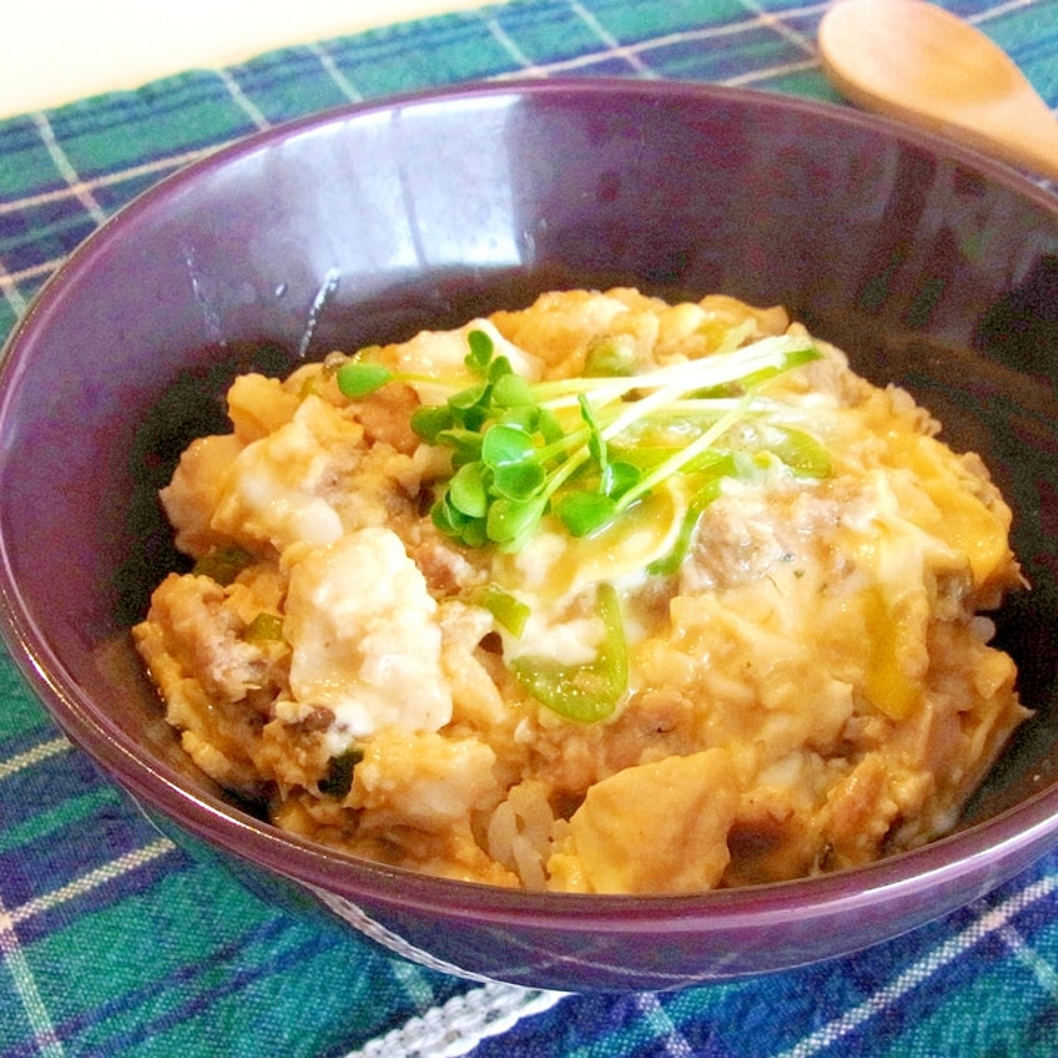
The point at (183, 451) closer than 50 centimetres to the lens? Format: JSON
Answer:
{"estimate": true}
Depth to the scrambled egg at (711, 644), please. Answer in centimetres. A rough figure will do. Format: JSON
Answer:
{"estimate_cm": 25}
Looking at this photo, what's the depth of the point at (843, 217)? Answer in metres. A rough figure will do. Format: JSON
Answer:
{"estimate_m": 0.30}
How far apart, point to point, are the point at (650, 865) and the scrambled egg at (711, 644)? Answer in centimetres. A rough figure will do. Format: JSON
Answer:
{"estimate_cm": 4}
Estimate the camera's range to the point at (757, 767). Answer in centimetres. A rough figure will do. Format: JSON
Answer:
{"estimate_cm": 25}
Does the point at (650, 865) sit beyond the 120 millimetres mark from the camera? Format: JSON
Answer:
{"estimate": true}
